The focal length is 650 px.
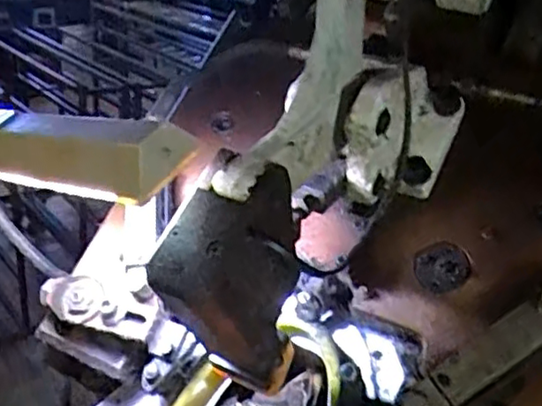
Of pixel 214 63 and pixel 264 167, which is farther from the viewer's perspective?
pixel 214 63

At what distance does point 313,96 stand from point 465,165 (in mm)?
198

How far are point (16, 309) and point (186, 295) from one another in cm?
234.3

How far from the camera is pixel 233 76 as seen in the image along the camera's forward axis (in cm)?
67.0

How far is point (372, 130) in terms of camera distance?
0.49 m

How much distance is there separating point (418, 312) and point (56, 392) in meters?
1.60

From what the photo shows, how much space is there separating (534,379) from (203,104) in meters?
0.40

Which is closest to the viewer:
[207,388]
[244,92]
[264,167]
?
[264,167]

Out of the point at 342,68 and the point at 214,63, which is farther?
the point at 214,63

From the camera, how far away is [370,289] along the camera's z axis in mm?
536

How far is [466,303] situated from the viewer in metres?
0.51

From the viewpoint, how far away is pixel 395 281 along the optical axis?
53.7 cm

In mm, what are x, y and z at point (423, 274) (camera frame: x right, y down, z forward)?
(124, 59, 534)

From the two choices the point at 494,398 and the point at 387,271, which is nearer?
the point at 494,398

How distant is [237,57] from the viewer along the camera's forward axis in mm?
677

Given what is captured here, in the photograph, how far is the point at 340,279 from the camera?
54.4 centimetres

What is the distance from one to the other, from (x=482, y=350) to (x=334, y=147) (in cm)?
17.8

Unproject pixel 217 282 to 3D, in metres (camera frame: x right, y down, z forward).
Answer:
(-0.031, 0.047, 0.381)

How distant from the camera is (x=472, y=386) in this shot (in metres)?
0.45

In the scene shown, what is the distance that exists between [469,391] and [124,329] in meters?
0.28

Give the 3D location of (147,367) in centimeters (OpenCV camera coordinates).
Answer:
(-10.1, 13.6, 53.8)

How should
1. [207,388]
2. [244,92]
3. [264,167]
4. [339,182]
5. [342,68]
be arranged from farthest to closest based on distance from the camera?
[244,92] > [207,388] > [339,182] > [342,68] > [264,167]

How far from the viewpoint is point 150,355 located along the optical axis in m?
0.55
